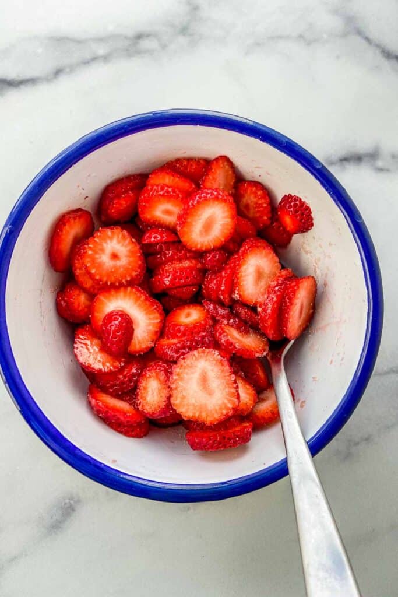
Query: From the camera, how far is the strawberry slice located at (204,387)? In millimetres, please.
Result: Roughly 463 mm
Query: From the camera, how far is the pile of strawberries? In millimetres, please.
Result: Roughly 492 mm
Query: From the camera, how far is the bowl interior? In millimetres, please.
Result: Roughly 493 mm
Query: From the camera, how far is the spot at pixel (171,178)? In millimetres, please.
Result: Roughly 482 mm
